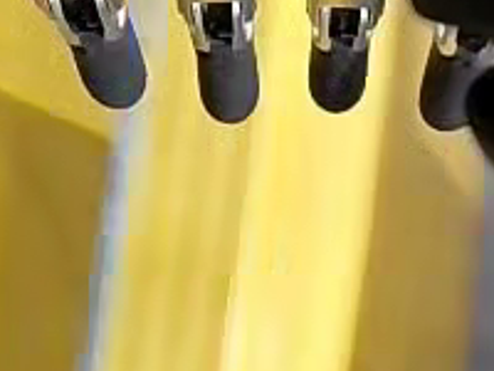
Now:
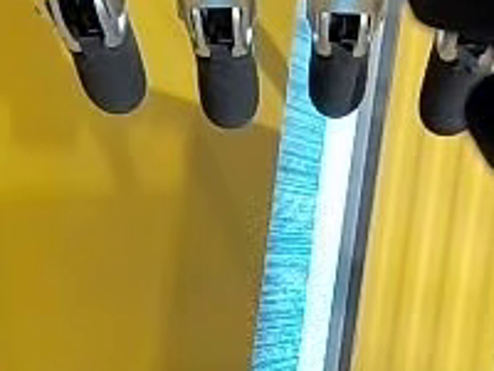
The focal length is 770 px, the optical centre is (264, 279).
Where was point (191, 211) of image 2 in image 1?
[4, 224]
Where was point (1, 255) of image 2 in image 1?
out of view
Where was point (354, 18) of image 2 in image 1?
on the gripper
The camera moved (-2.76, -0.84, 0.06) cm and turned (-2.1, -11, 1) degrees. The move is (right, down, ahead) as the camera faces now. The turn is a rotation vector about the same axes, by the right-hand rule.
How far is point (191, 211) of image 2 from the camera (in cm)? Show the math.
In image 1: (4, 224)
Lens distortion: small
Without the rotation = (4, 224) rotated by (2.1, 11, -1) degrees = (159, 202)
Disparity in x = 159 - 191 = -32 px
Pixels from centre = 159 - 264 = -105 px
Depth = (focal length × move right - pixels from centre × move ahead) / disparity = (770 × (-2.76) - (-105) × 0.06) / (-32) = (-2125.2 - (-6.3)) / (-32) = -2118.9 / (-32) = 66.2 cm
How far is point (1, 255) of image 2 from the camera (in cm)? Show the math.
In image 1: out of view, so can't triangulate
Estimated depth ≈ 48.6 cm
